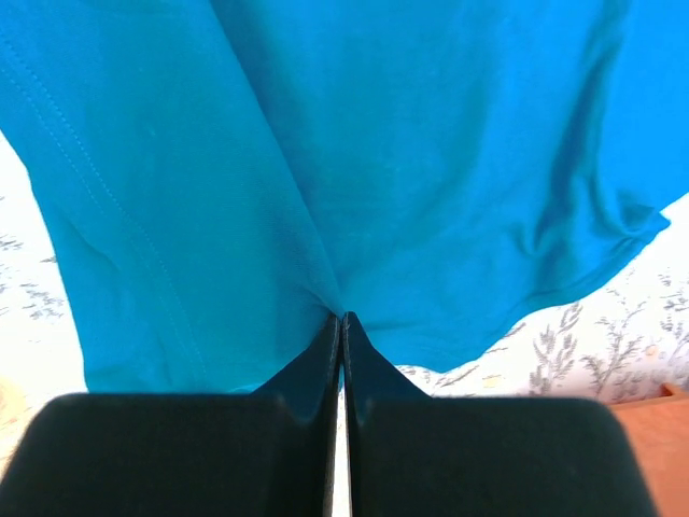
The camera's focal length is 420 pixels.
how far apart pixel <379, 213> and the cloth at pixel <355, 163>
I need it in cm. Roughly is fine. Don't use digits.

three centimetres

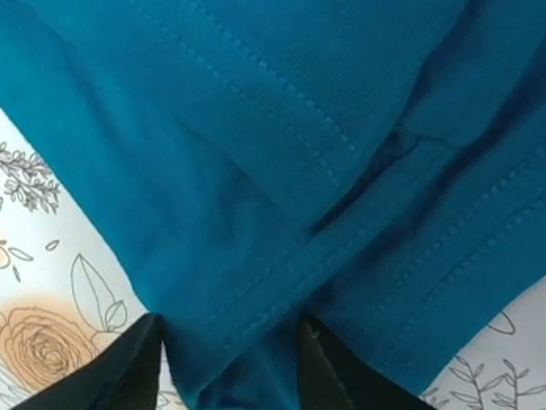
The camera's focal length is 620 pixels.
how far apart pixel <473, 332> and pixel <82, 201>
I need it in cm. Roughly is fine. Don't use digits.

nine centimetres

